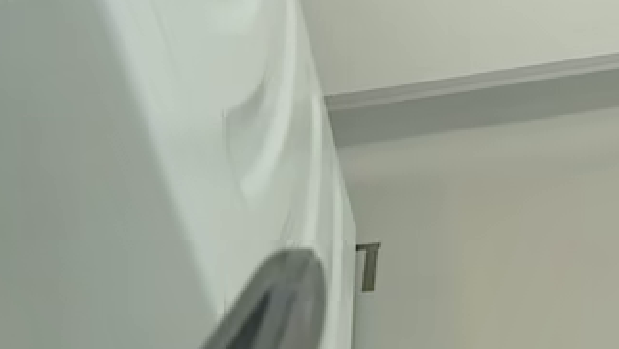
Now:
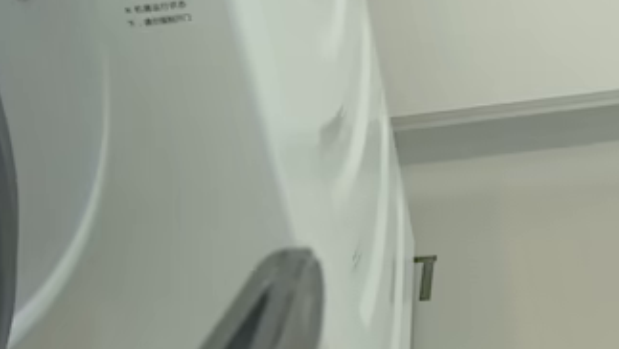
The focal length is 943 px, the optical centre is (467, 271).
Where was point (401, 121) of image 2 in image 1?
[336, 100]
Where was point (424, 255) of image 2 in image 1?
[367, 243]
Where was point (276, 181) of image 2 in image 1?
[162, 175]
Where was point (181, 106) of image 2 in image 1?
[41, 95]
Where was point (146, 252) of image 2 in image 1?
[17, 264]
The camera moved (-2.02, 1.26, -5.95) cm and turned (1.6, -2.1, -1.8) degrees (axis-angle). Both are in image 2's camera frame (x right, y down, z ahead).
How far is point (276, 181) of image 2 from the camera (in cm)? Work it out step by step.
Match in image 1: (162, 175)
Lens distortion: small
Corrected for the turn = (162, 175) rotated by (-1.6, 2.1, 1.8) degrees = (203, 194)
Parallax in x = 203 - 276 = -73 px
Pixels from centre = 203 - 467 = -264 px
Depth = (focal length × move right - pixels from centre × move ahead) / parallax = (943 × (-2.02) - (-264) × (-5.95)) / (-73) = (-1904.86 - 1570.8) / (-73) = -3475.66 / (-73) = 47.6 cm
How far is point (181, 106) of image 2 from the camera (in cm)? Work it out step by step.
Match in image 1: (41, 95)
Lens distortion: small
Corrected for the turn = (41, 95) rotated by (-1.6, 2.1, 1.8) degrees = (89, 112)
Parallax in x = 89 - 181 = -92 px
Pixels from centre = 89 - 467 = -378 px
Depth = (focal length × move right - pixels from centre × move ahead) / parallax = (943 × (-2.02) - (-378) × (-5.95)) / (-92) = (-1904.86 - 2249.1) / (-92) = -4153.96 / (-92) = 45.2 cm
